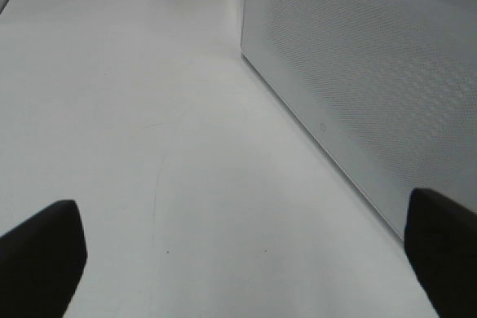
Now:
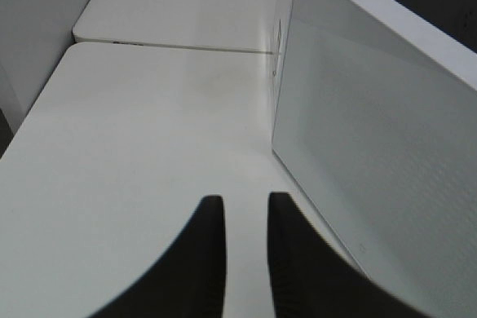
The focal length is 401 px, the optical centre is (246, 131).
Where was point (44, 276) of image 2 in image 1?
[21, 164]
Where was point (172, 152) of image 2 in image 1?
[142, 59]
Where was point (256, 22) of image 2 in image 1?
out of view
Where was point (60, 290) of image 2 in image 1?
[38, 175]
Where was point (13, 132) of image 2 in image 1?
out of view
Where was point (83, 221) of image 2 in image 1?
[56, 118]
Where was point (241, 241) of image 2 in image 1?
[211, 133]
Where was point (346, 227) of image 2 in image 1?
[309, 114]
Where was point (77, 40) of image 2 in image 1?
out of view
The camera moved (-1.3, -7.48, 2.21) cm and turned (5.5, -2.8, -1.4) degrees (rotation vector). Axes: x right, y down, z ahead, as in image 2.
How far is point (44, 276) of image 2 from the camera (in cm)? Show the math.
Match in image 1: (21, 164)
Lens distortion: small
With the camera's turn undone = (21, 164) rotated by (-5.5, 2.8, 1.4) degrees = (42, 197)
Parallax in y = 197 - 276 = -79 px
Pixels from centre = 197 - 131 = 66 px
Depth = (focal length * move down - pixels from centre * move ahead) / parallax = (401 * (-7.48) - 66 * 2.21) / (-79) = (-2999.48 - 145.86) / (-79) = -3145.34 / (-79) = 39.8 cm
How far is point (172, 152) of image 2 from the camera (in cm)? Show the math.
Match in image 1: (142, 59)
Lens distortion: small
With the camera's turn undone = (142, 59) rotated by (-5.5, 2.8, 1.4) degrees = (165, 97)
Parallax in y = 97 - 152 = -55 px
Pixels from centre = 97 - 131 = -34 px
Depth = (focal length * move down - pixels from centre * move ahead) / parallax = (401 * (-7.48) - (-34) * 2.21) / (-55) = (-2999.48 - (-75.14)) / (-55) = -2924.34 / (-55) = 53.2 cm
